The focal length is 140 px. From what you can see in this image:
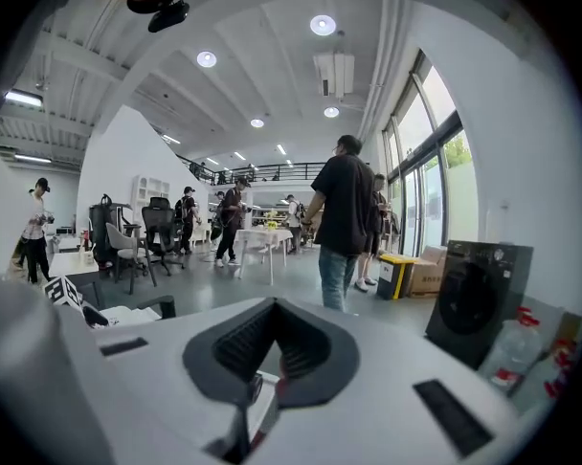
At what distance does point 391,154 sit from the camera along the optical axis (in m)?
3.888

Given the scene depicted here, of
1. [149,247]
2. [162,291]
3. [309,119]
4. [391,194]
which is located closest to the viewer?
[162,291]

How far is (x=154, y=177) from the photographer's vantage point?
258.2 centimetres

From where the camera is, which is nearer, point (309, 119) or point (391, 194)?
point (391, 194)

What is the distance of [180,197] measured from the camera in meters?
3.503

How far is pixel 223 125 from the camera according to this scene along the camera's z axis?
5.364m

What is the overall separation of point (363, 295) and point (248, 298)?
4.791ft

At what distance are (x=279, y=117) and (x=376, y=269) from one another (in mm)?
6784

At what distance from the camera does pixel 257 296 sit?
1580mm

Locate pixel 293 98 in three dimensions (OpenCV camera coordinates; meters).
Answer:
(0.203, -5.061, 4.245)

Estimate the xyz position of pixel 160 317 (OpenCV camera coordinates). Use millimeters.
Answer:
(-479, 325, 368)

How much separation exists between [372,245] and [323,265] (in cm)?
148.4

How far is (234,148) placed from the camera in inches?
233.53

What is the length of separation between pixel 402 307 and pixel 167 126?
9763 mm

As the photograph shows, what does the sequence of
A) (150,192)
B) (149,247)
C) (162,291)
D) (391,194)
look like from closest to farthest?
1. (162,291)
2. (149,247)
3. (150,192)
4. (391,194)

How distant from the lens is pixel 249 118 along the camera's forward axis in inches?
206.82

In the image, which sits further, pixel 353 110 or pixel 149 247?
pixel 353 110

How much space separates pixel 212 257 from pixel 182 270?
1004 mm

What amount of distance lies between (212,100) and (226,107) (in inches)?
26.96

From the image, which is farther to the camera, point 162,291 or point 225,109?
point 225,109

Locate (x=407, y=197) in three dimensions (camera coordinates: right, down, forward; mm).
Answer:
(2981, -864, 3138)

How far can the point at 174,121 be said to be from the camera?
429.9 centimetres

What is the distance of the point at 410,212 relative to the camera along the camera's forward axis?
301.0 centimetres
